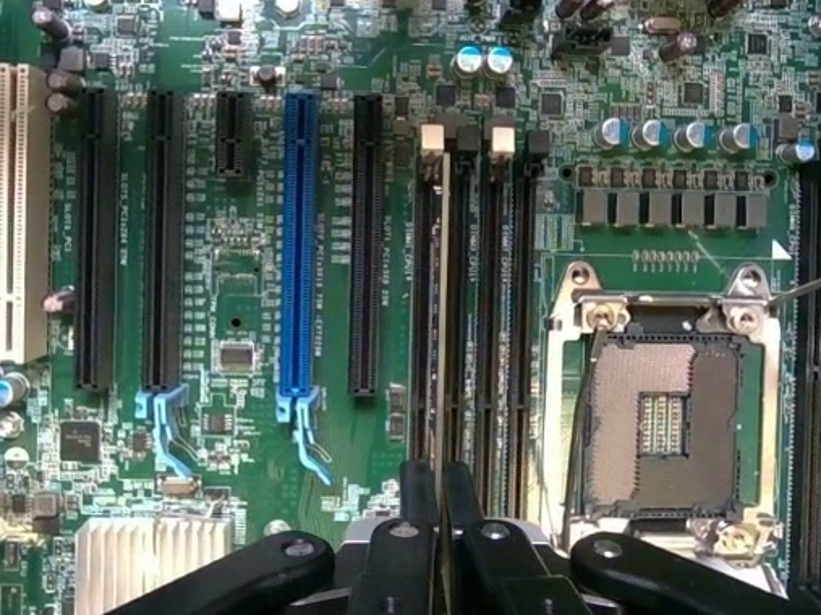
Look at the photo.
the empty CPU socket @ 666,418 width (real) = 4.8 centimetres.
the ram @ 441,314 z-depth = 19.7 centimetres.
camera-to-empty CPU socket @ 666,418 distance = 20.3 centimetres.
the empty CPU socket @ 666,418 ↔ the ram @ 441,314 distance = 8.1 centimetres.
